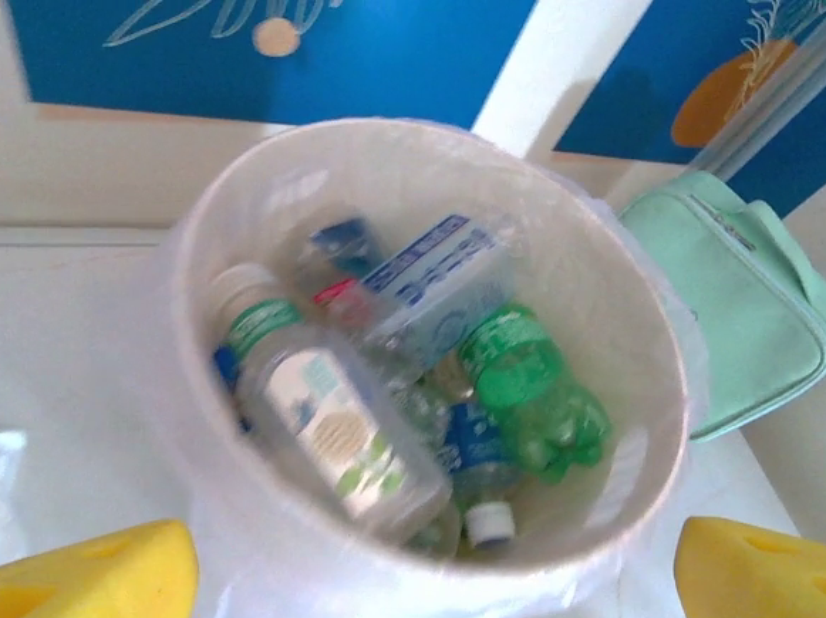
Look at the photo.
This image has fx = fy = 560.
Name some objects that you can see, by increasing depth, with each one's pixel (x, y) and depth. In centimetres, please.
1. clear plastic bottle: [323, 418], 24.2 cm
2. plastic bottle with blue label: [225, 360], 27.7 cm
3. green plastic bottle: [550, 422], 31.7 cm
4. clear plastic bottle: [427, 411], 33.9 cm
5. clear plastic bottle: [474, 453], 36.2 cm
6. plastic bottle with blue label: [337, 256], 36.2 cm

